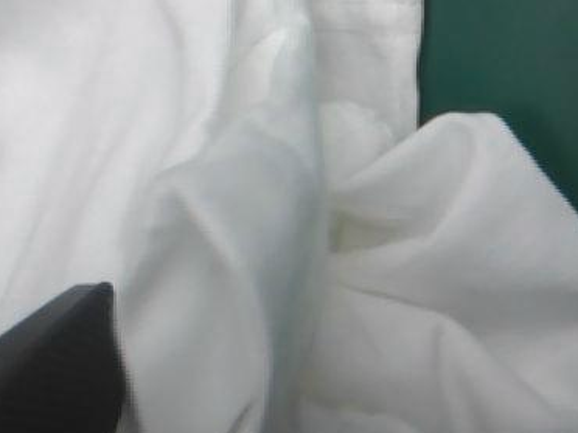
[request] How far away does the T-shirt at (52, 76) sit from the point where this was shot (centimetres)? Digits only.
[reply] 17.8
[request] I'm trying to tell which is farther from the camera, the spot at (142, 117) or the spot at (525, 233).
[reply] spot at (142, 117)
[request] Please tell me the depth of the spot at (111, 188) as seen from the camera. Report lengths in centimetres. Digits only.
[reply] 16.3
